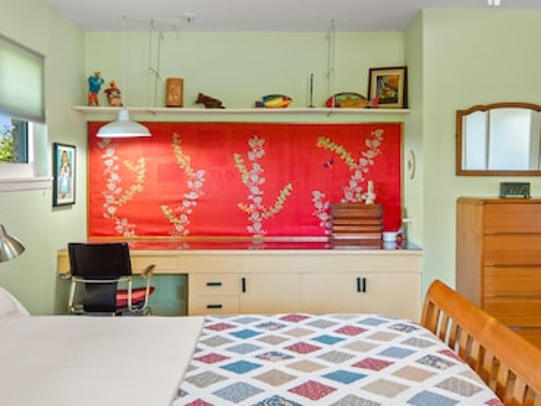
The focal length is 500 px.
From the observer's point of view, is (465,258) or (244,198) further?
(244,198)

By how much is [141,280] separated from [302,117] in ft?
5.62

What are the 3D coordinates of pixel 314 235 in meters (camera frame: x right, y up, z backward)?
(0.35, -0.25, -3.93)

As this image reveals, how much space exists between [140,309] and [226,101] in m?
1.69

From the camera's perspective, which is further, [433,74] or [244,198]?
[244,198]

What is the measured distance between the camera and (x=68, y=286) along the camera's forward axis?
11.9 feet

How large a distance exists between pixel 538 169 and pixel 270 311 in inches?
81.4

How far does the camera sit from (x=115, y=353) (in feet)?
5.49

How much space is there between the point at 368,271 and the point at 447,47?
1620mm

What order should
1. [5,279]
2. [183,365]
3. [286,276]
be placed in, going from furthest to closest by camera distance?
[286,276]
[5,279]
[183,365]

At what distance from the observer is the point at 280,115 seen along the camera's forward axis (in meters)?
3.86

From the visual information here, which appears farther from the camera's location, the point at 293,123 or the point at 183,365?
the point at 293,123

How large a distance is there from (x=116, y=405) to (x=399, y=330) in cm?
110

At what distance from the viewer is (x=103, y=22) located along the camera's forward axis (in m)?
3.65

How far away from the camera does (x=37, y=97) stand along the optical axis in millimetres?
3150

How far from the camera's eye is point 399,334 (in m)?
1.90

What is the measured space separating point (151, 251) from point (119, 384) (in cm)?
204

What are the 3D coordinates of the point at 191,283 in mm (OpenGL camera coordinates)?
(-530, -540, -3455)

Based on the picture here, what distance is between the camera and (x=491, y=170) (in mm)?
3367

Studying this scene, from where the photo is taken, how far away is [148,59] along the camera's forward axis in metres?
3.89

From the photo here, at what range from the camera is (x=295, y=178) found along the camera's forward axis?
3.91 m

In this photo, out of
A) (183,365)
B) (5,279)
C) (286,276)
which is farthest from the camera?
(286,276)

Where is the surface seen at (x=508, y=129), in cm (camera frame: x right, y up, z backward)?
(163, 50, -335)
